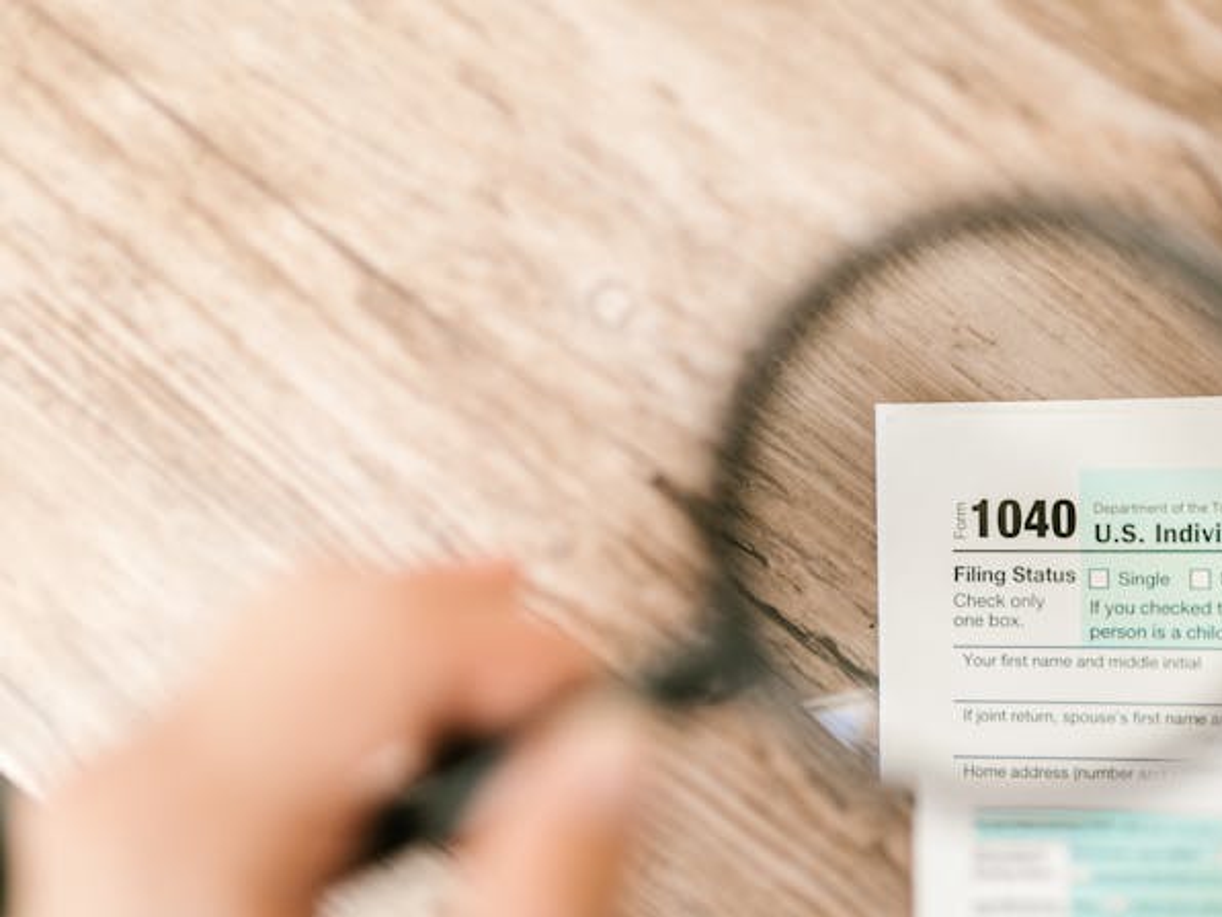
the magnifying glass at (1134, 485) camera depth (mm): 311
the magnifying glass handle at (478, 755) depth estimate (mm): 277
